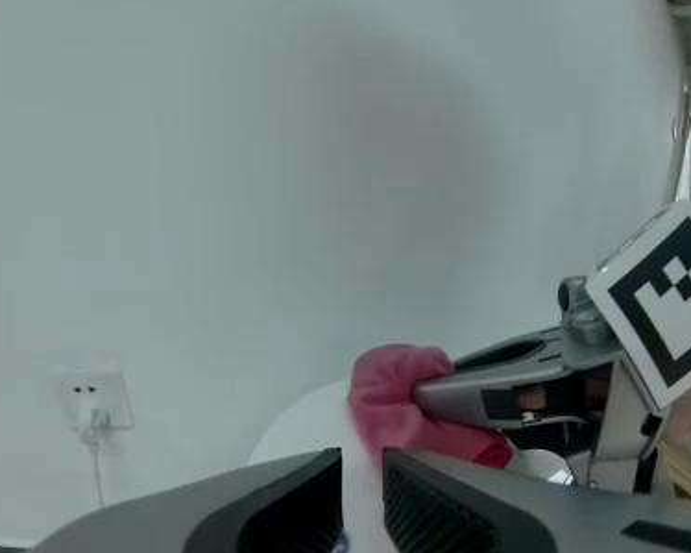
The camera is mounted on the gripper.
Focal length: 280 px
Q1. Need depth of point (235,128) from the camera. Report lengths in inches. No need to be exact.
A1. I'd estimate 9in.

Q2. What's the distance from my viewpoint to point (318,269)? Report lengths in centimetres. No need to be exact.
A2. Maybe 32cm.

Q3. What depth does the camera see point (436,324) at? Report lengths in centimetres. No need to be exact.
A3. About 44cm from the camera.

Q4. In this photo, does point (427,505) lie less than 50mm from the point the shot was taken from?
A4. No.

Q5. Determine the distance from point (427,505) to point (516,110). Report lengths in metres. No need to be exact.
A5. About 0.52m, straight-line.

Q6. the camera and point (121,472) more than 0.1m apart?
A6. Yes.

